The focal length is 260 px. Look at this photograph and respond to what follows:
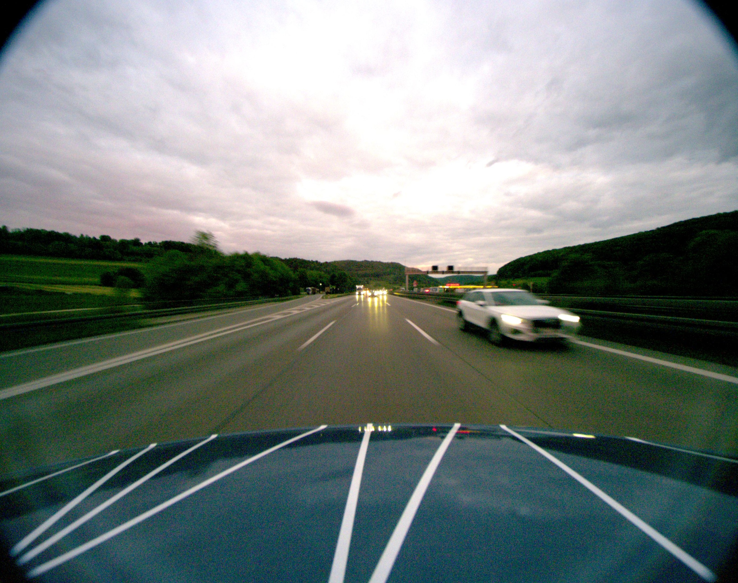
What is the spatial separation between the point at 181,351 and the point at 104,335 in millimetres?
6351

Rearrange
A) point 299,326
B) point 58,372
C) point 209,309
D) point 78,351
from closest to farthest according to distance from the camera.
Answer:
point 58,372 < point 78,351 < point 299,326 < point 209,309

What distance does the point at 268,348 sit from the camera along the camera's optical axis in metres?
7.99

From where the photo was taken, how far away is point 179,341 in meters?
9.52

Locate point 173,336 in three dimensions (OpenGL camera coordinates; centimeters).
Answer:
(-798, -172, -1051)

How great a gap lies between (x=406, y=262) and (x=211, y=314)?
48.9 metres

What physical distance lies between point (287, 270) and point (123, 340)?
196 feet

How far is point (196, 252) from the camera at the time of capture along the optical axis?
5228cm

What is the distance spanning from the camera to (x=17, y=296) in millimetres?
74321

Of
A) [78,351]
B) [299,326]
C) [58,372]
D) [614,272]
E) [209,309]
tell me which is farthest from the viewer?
[614,272]

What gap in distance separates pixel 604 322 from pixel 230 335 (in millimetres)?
13069

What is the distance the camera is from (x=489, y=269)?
204ft

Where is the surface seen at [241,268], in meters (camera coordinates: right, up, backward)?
(-22.66, 4.58, -45.36)

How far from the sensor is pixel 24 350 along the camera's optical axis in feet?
27.1

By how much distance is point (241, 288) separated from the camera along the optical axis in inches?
1619

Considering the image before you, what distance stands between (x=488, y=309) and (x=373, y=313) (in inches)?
354

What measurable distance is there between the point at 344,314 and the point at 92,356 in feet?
42.3

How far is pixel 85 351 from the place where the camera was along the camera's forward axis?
8.11 metres

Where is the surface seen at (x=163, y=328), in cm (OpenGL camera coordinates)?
(-1067, -175, -1334)

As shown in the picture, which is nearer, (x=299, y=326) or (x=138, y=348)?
(x=138, y=348)

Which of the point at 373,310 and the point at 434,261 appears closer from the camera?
the point at 373,310

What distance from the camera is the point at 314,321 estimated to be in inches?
592

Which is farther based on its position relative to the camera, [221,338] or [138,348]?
[221,338]
